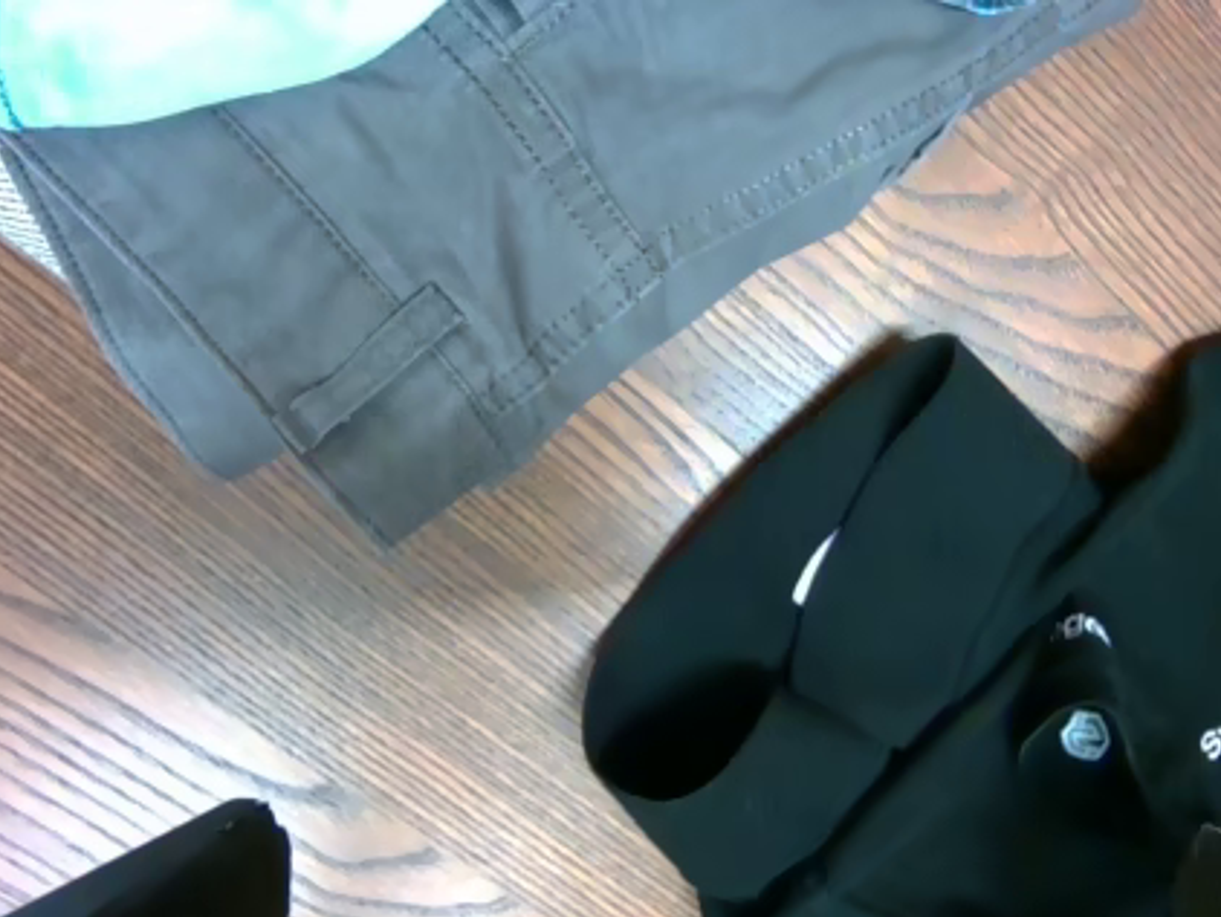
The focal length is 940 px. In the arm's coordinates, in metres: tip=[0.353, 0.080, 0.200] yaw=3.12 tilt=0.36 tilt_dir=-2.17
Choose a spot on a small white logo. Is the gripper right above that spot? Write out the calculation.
Small white logo: at (1086, 733)
Going straight down, the gripper lands at: (607, 528)
Error right in the image ≈ 0.153 m
Error up in the image ≈ -0.068 m
Image right, in the arm's axes = (cos(yaw), sin(yaw)) = (cos(3.12), sin(3.12)) = (-1.000, 0.022)
Image up, in the arm's axes = (-sin(yaw), cos(yaw)) = (-0.022, -1.000)
Move = error right × image right + error up × image up = 0.153 × (-1.000, 0.022) + (-0.068) × (-0.022, -1.000) = (-0.152, 0.071) m
Goal = tip + move = (0.353, 0.080) + (-0.152, 0.071) = (0.201, 0.151) m
Length of the move = √((-0.152)² + 0.071²) = 0.168 m
Lined up (within 0.02 m)? 0.168 ≥ 0.02, so no
